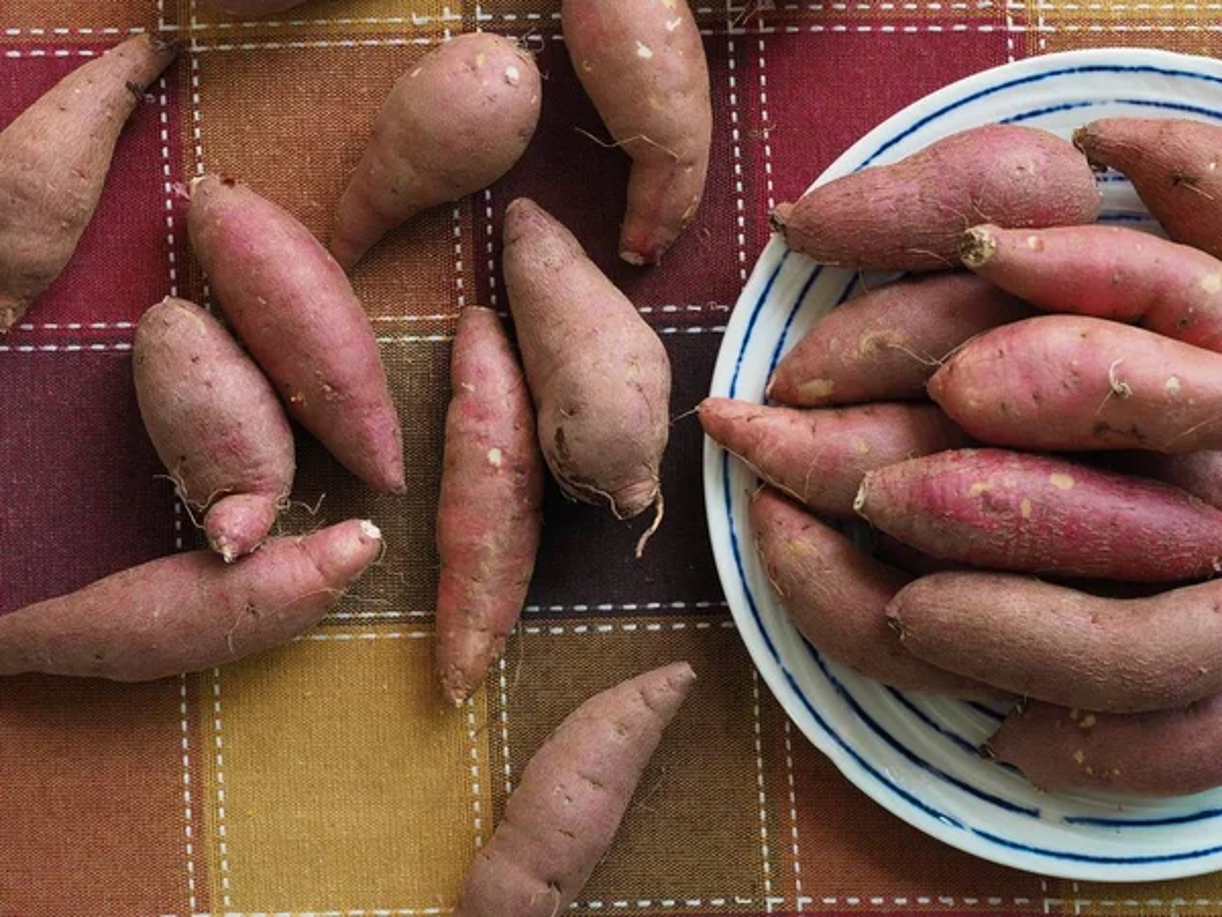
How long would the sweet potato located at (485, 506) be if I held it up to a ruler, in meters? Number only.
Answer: 0.148
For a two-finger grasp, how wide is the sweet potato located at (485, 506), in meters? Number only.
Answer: 0.037
